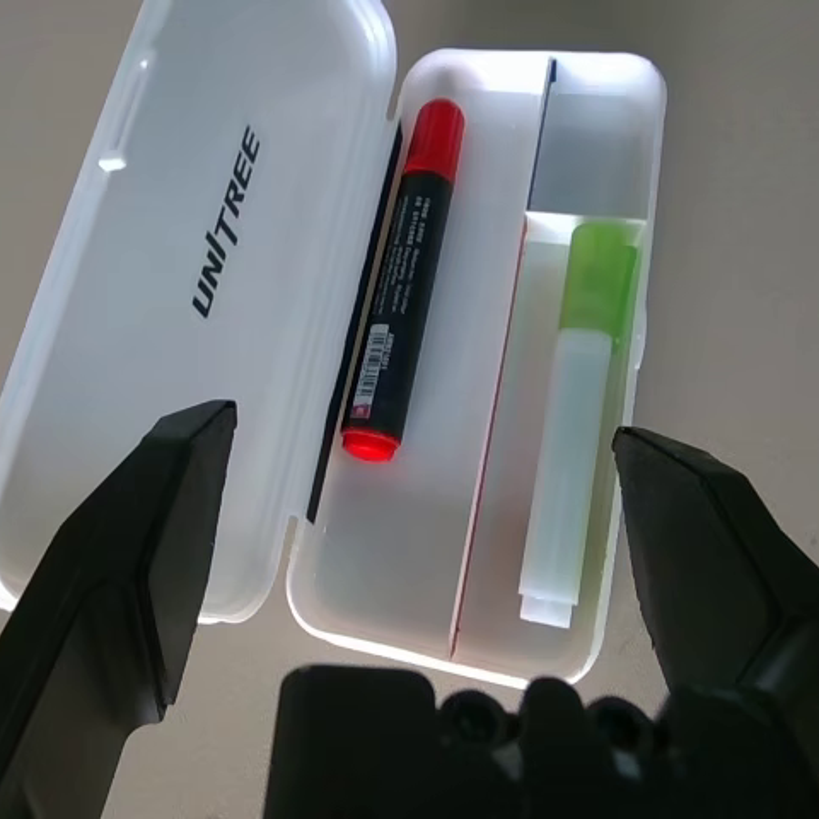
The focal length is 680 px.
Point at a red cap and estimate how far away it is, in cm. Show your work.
Position in the image: (439, 127)
Edges: (413, 133), (460, 144)
Apparent span = √((460 - 413)² + (144 - 133)²) = 48 px
Actual span ≈ 1.6 cm
Depth = focal length × actual span / apparent span = 680 × 1.6 / 48 = 22.7 cm
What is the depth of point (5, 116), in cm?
29.6
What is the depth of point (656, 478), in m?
0.101
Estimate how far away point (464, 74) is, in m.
0.232
